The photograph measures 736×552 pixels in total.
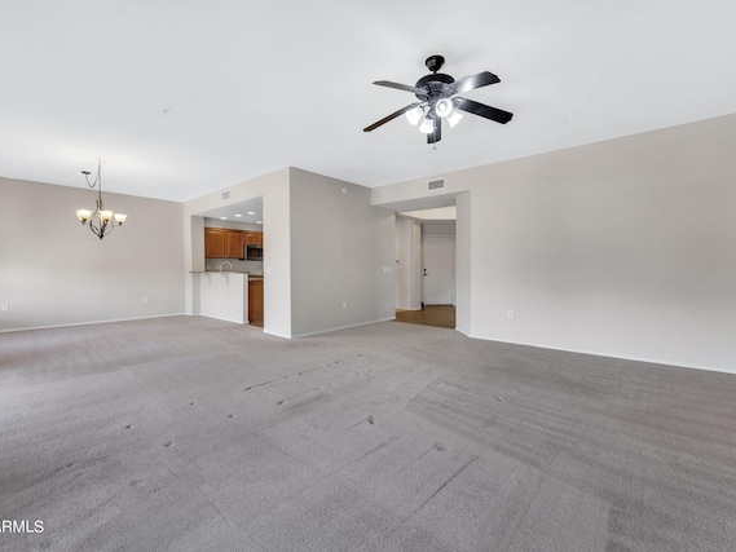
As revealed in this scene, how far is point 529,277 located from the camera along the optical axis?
4.73 m

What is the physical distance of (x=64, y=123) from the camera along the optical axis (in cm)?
355

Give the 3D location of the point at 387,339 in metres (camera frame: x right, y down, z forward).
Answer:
(0.30, 1.00, 5.11)

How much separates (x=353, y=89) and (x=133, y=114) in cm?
237

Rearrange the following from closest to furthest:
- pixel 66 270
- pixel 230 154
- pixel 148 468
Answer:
pixel 148 468 < pixel 230 154 < pixel 66 270

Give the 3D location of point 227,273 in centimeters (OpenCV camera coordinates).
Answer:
(-311, -5, 707)

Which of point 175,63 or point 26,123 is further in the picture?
point 26,123

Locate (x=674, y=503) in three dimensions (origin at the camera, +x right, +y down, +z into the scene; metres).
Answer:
(1.52, 1.13, 1.62)

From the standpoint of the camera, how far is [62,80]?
108 inches

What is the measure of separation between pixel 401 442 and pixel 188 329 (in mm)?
5272

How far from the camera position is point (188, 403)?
2707mm

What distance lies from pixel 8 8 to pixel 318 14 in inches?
75.4

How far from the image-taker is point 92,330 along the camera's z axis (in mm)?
5834

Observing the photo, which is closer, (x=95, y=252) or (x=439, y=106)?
(x=439, y=106)

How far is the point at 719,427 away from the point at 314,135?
4.53m

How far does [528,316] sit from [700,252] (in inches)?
76.9

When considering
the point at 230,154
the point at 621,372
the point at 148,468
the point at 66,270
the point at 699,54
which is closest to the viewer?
the point at 148,468

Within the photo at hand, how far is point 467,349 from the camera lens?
4496 mm

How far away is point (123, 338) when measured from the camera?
5198mm

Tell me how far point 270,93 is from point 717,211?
15.9 feet

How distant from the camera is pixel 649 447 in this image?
6.91 ft

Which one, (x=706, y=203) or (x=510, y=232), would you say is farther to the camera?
(x=510, y=232)

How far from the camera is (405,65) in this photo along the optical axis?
2564 millimetres
